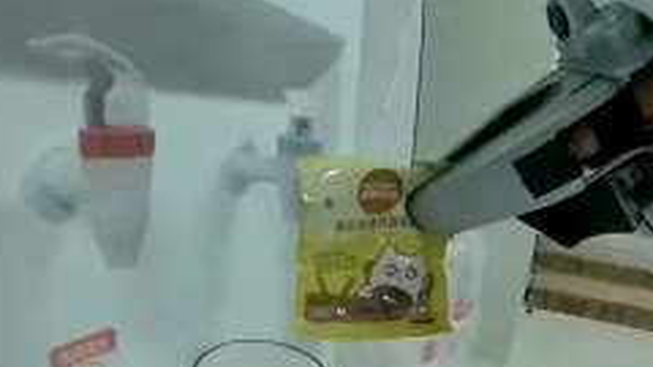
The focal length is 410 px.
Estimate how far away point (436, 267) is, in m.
0.207
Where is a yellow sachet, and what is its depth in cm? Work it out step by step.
Location: (368, 256)
Edge pixels: (372, 161), (372, 338)
Span in the image = 338 − 161 = 177 px
Physical span ≈ 9.3 cm
Depth = focal length × physical span / span in the image = 410 × 9.3 / 177 = 21.5 cm
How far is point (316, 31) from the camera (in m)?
0.246
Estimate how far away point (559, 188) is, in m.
0.152
